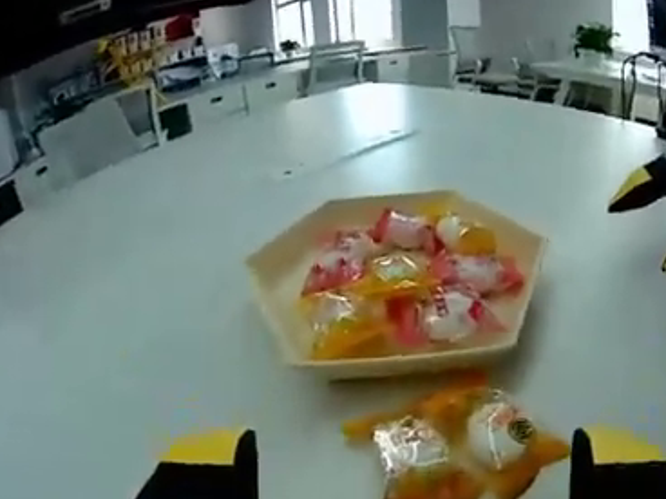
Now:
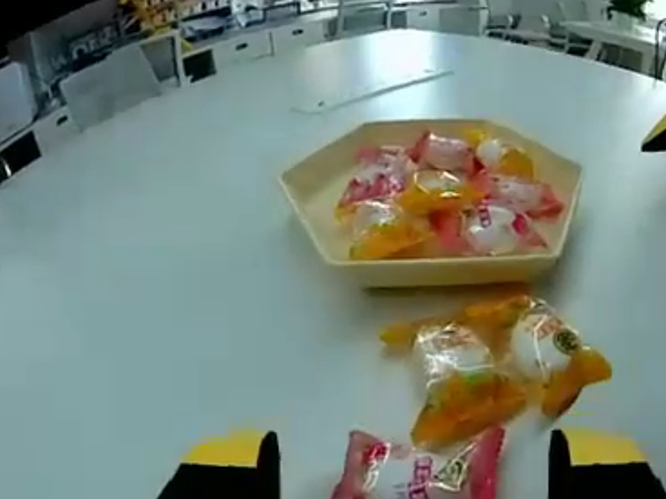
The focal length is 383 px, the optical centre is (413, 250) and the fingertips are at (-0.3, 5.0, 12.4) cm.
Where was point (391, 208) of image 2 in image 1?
[351, 300]
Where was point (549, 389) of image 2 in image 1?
[504, 476]
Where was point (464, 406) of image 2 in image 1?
[421, 498]
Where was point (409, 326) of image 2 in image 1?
[368, 422]
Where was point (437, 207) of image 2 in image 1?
[395, 296]
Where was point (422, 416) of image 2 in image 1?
out of view
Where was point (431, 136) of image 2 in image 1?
[392, 214]
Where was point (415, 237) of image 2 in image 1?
[374, 328]
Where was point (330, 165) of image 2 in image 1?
[293, 248]
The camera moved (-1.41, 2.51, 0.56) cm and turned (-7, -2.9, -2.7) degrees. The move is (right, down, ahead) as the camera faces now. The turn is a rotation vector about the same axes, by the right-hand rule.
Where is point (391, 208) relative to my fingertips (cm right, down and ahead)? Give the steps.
Same point in image 1: (351, 300)
Lens distortion: small
With the camera's turn undone = (351, 300) rotated by (7, 2.9, 2.7) degrees = (370, 250)
Parallax in y = 250 − 208 = 42 px
Pixels from centre = 250 − 250 = 0 px
Depth = (focal length × move down − pixels from centre × move ahead) ÷ parallax = (383 × 2.51 − 0 × 0.56) ÷ 42 = (961.33 − 0) ÷ 42 = 961.33 ÷ 42 = 22.9 cm
Right of the camera = (x − centre x) × depth ÷ focal length = (391 − 413) × 22.9 ÷ 383 = -1.3 cm
Down from the camera = (y − centre y) × depth ÷ focal length = (208 − 250) × 22.9 ÷ 383 = -2.5 cm
Offset = (right, down, depth) − fingertips = (-1.3, -2.5, 22.9) − (-0.3, 5.0, 12.4) = (-1.0, -7.5, 10.5) cm
Is that point where the fingertips would close? no
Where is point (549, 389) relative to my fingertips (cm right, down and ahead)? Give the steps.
Same point in image 1: (504, 476)
Lens distortion: large, but it has little effect on this depth
With the camera's turn undone = (504, 476) rotated by (7, 2.9, 2.7) degrees = (509, 423)
Parallax in x = 509 − 549 = -40 px
Pixels from centre = 509 − 413 = 96 px
Depth = (focal length × move right − pixels from centre × move ahead) ÷ parallax = (383 × (-1.41) − 96 × 0.56) ÷ (-40) = (-540.03 − 53.76) ÷ (-40) = -593.79 ÷ (-40) = 14.8 cm
Right of the camera ≈ 5.8 cm
Down from the camera ≈ 5.9 cm
Offset = (right, down, depth) − fingertips = (5.8, 5.9, 14.8) − (-0.3, 5.0, 12.4) = (6.1, 0.9, 2.4) cm
Is that point where the fingertips would close? no
